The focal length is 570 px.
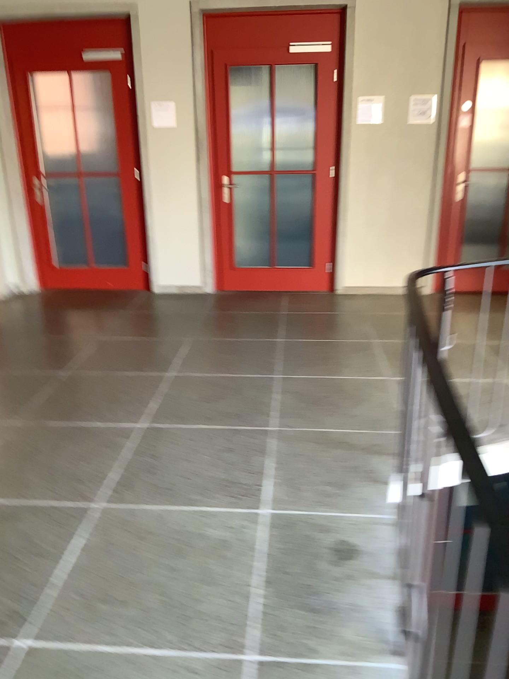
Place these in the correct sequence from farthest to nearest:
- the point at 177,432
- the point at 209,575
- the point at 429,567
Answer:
the point at 177,432 > the point at 209,575 > the point at 429,567

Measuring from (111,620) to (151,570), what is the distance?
0.77ft

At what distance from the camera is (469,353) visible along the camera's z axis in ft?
12.6

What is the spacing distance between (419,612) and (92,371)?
2.71 metres

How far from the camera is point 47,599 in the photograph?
1.86 meters

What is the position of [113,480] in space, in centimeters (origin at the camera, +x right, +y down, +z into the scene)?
(-62, 63, 249)

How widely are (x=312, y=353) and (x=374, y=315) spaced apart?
1.00 meters

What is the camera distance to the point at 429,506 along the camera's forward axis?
4.73 ft

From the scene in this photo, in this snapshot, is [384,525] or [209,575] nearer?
[209,575]

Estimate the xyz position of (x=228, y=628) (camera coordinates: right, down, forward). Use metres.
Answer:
(-0.08, 0.89, 1.74)

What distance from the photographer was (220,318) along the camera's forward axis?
469 centimetres

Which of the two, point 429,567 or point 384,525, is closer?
point 429,567

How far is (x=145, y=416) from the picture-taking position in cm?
306

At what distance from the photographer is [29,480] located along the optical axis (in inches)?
99.1

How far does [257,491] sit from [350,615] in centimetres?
73

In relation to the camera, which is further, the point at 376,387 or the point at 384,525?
the point at 376,387

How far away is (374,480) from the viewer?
96.8 inches

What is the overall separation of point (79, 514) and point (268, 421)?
1.08 m

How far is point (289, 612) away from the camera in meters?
1.79

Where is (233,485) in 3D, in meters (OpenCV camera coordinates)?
(-0.10, 0.64, 2.44)

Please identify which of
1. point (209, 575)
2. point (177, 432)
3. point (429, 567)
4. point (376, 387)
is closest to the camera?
point (429, 567)

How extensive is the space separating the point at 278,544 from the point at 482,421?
4.58 ft

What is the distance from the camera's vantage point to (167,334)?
4324mm
